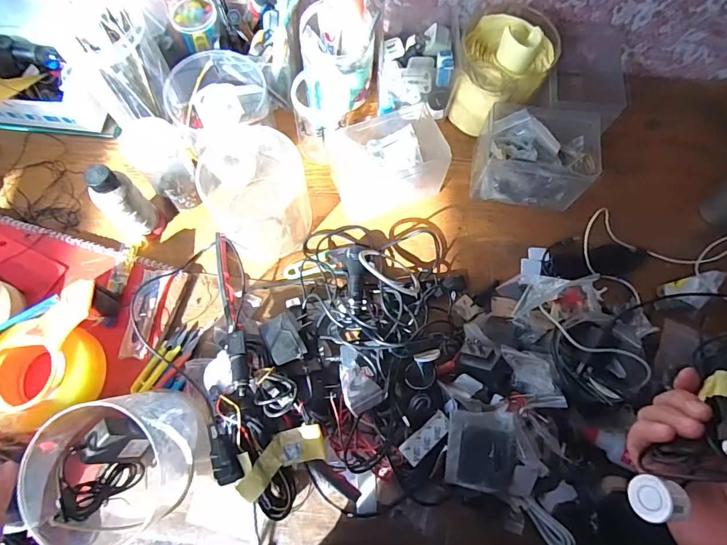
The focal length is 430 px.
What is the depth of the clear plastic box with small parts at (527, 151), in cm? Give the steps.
Edge pixels: (473, 158), (602, 158)
Real span ~ 17.4 cm
Span in pixels = 602 - 473 = 129 px
Depth = focal length * real span / span in pixels = 430 * 17.4 / 129 = 58.0 cm
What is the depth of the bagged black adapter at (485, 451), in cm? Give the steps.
Edge pixels: (499, 408), (498, 494)
Real span ~ 9.1 cm
Span in pixels = sqrt((499 - 498)**2 + (494 - 408)**2) = 86 px
Depth = focal length * real span / span in pixels = 430 * 9.1 / 86 = 45.5 cm
